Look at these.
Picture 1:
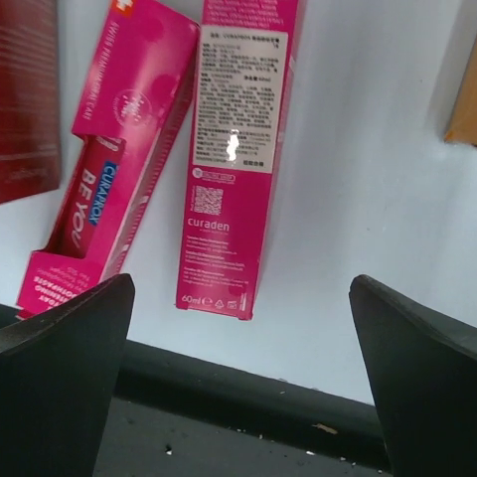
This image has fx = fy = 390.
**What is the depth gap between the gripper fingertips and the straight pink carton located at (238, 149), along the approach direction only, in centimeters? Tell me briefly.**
Around 5.1 centimeters to go.

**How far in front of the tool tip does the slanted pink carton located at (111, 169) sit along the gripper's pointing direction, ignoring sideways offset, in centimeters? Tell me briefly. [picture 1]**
Estimated 5.5 centimeters.

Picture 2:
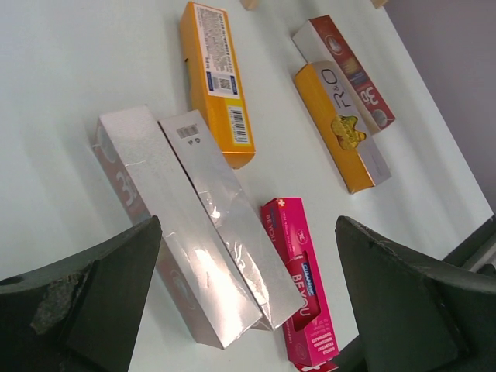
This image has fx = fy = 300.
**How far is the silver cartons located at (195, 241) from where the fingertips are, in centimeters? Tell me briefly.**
9.0 centimeters from the fingertips.

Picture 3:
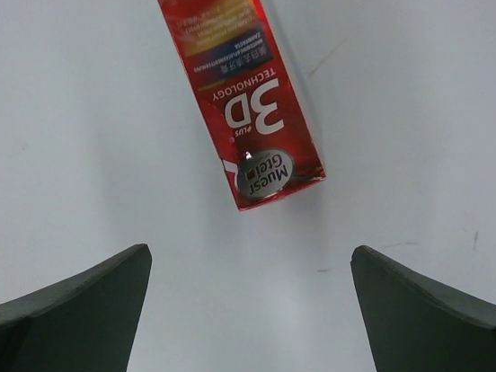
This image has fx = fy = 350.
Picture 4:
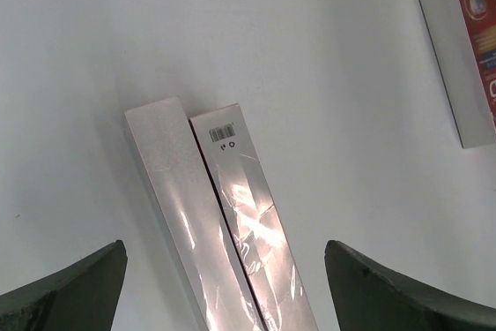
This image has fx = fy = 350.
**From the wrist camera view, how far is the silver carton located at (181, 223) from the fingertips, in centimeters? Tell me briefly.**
About 9.8 centimeters straight-line.

